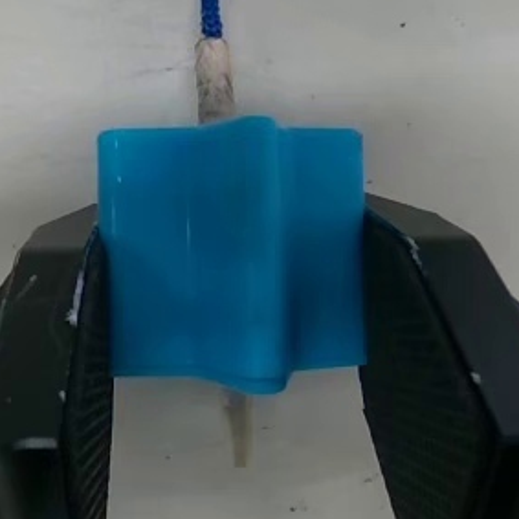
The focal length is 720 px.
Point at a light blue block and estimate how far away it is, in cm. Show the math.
Location: (231, 250)
Edges: (230, 118), (233, 389)
Size in pixels = sqrt((233 - 230)^2 + (389 - 118)^2) = 271 px
Physical size: about 3.1 cm
Distance from the camera = focal length * physical size / size in pixels = 720 * 3.1 / 271 = 8.2 cm
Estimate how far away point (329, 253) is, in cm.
8.3
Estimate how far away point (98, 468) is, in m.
0.074
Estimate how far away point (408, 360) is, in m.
0.072
